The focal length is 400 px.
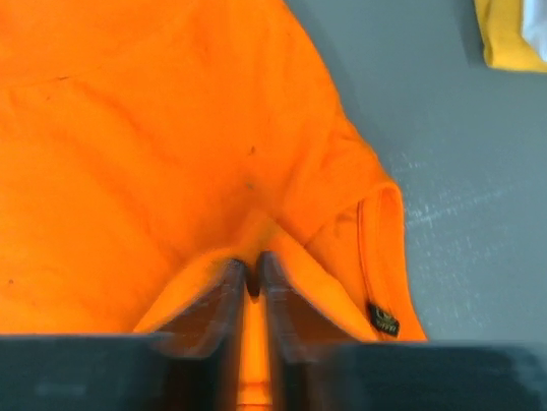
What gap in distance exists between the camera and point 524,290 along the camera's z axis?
0.722 ft

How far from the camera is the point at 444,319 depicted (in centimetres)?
22.6

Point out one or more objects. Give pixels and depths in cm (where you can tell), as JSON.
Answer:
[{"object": "collar", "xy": [252, 260]}, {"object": "neck label", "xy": [382, 318], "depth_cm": 22.1}]

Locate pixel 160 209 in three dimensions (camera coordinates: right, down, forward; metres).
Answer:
(-0.063, 0.002, 0.220)

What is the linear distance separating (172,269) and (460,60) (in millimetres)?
187

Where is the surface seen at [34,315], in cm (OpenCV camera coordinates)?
(-14.7, 6.8, 23.9)

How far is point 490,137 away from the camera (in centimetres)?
20.4

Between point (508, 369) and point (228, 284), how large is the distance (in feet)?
0.267

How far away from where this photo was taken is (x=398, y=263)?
218 mm

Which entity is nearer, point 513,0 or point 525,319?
point 513,0

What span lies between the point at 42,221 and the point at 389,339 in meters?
0.211

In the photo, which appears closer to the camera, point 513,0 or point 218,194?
point 513,0

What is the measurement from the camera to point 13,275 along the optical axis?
23.4 centimetres

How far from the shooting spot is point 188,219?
22.0cm

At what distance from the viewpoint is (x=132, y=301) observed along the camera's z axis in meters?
0.233

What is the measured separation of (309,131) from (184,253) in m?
0.097

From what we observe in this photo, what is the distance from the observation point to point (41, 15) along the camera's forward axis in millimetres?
202

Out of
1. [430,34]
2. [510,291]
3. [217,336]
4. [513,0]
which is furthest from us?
[510,291]
